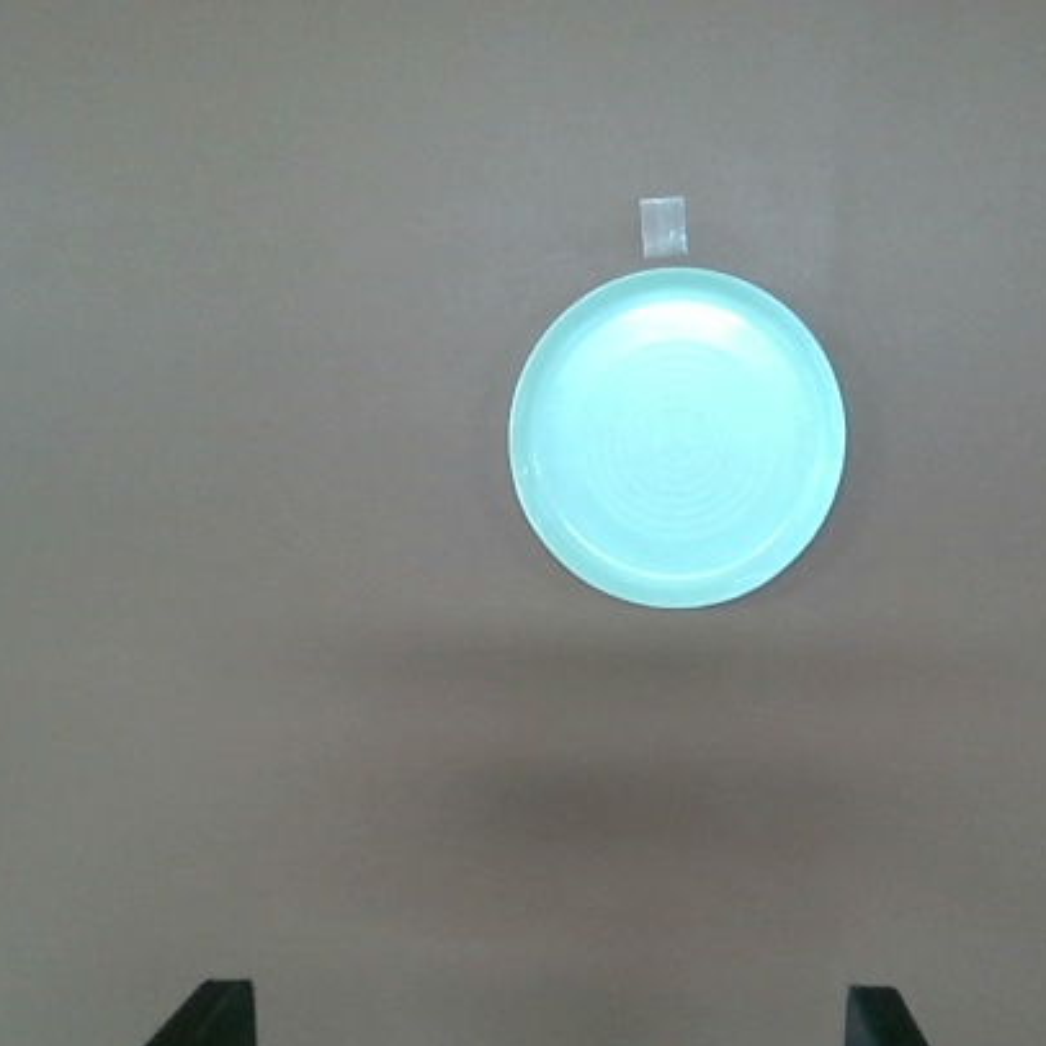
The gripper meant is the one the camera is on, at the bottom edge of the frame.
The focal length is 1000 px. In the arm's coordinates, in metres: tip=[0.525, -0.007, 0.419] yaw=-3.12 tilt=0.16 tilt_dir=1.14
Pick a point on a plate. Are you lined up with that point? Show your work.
Plate: at (678, 436)
Where the gripper would land: (650, 566)
Error right in the picture ≈ 0.017 m
Error up in the picture ≈ 0.073 m
Picture right, in the arm's axes = (cos(yaw), sin(yaw)) = (cos(-3.12), sin(-3.12)) = (-1.000, -0.022)
Picture up, in the arm's axes = (-sin(yaw), cos(yaw)) = (0.022, -1.000)
Move = error right × picture right + error up × picture up = 0.017 × (-1.000, -0.022) + 0.073 × (0.022, -1.000) = (-0.015, -0.073) m
New position = tip + move = (0.525, -0.007) + (-0.015, -0.073) = (0.510, -0.080) m
Distance to move = √((-0.015)² + (-0.073)²) = 0.075 m
Lined up (within 0.02 m)? 0.075 ≥ 0.02, so no
